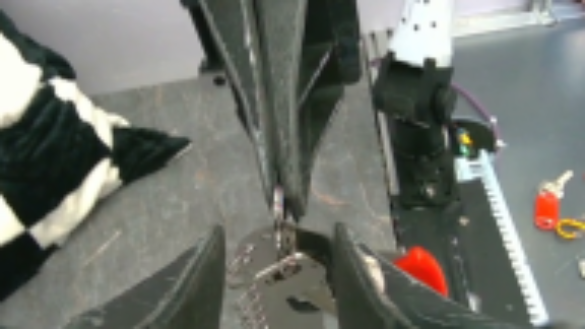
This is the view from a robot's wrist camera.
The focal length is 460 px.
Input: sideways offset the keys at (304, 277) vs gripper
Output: right 9 millimeters
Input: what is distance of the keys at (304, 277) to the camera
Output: ~156 millimeters
